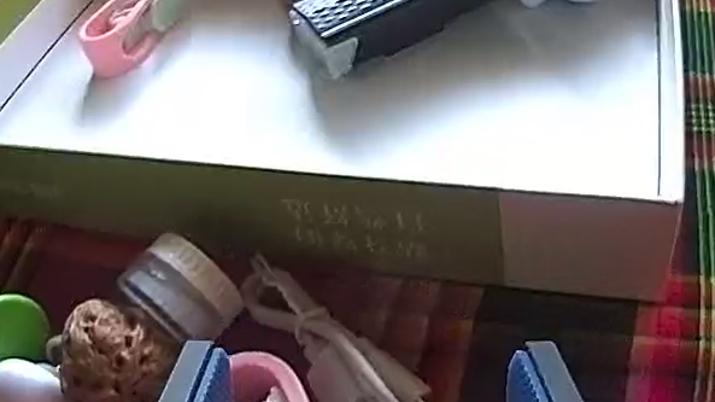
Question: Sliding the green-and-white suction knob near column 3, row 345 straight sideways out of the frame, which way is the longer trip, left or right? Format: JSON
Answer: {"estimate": "right"}

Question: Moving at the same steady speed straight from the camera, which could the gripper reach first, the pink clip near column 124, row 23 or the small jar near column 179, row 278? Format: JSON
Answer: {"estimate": "the small jar"}

